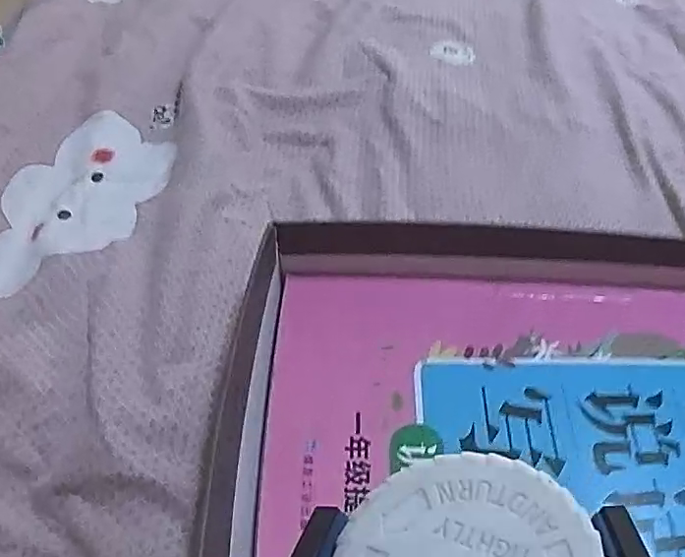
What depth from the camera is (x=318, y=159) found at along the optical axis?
1.146 ft

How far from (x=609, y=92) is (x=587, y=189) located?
5.10 inches

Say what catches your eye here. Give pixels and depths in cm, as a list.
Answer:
- pink book (674,423): 21.0 cm
- shallow dark box (245,368): 21.5 cm

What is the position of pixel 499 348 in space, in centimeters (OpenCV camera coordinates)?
(6.5, 2.9, 24.2)

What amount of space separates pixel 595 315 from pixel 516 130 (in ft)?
0.509

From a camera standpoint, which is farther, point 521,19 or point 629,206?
point 521,19

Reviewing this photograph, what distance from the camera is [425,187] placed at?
33.1 centimetres

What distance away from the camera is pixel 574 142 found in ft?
1.167

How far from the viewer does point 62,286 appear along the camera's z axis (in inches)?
10.70

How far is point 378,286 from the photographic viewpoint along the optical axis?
0.267m

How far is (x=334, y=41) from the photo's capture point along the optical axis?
444mm

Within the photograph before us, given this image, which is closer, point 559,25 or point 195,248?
point 195,248

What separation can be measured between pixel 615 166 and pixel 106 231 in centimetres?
29.6

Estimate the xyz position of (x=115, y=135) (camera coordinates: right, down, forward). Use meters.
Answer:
(-0.147, -0.093, 0.361)

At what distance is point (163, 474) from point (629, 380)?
0.619 ft

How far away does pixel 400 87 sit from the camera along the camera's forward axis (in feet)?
1.296

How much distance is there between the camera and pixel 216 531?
0.168 m

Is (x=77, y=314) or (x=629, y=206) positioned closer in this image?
(x=77, y=314)
